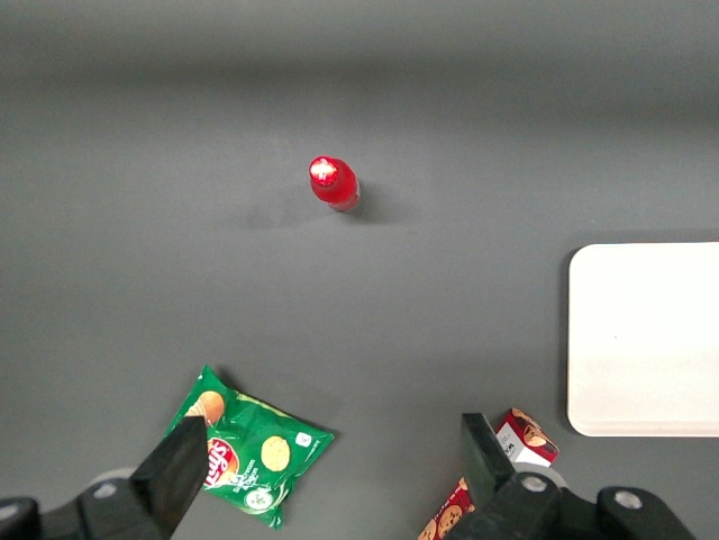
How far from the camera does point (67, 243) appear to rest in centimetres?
63.3

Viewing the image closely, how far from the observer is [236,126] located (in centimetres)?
61.2

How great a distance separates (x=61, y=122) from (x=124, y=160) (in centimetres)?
10.6

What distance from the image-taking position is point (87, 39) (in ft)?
2.01

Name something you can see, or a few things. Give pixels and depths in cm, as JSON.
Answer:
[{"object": "box", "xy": [528, 435], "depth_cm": 52.7}, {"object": "chips bag", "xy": [253, 450], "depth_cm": 56.6}]

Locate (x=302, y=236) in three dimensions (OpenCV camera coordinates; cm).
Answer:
(-8.5, -5.5, 61.8)

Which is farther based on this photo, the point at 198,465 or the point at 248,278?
the point at 248,278

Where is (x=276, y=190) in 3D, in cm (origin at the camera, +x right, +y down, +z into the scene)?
(-12.1, -12.0, 61.6)

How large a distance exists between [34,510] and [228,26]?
2.141 ft

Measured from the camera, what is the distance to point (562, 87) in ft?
1.95

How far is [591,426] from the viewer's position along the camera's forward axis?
24.15 inches

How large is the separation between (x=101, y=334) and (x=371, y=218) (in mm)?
431

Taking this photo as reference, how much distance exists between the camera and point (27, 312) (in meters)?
0.64

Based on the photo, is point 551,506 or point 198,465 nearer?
point 551,506

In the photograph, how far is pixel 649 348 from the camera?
23.80 inches

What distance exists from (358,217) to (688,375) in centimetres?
50.9

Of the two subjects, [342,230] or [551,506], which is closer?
[551,506]

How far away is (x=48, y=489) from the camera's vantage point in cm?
65.3
